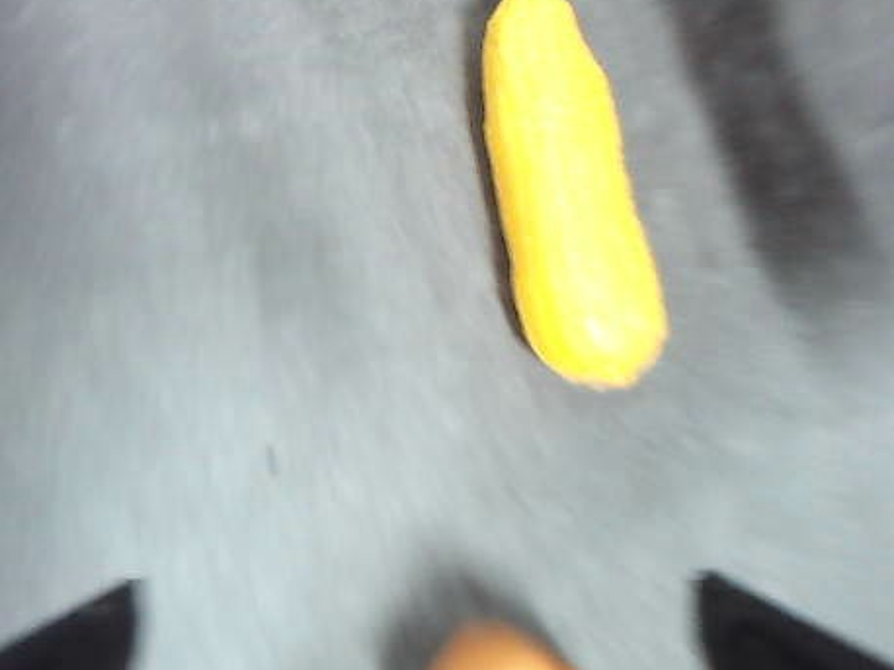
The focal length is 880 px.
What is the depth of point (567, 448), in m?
0.320
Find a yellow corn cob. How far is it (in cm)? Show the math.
Position in the image: (582, 258)
Endpoints: (497, 206), (624, 174)
Size in pixels = sqrt((624 - 497)^2 + (206 - 174)^2) = 131 px
Actual size ≈ 4.3 cm
Distance from the camera = focal length * actual size / size in pixels = 880 * 4.3 / 131 = 28.9 cm
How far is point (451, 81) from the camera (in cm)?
32.0
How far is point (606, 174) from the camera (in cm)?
29.1
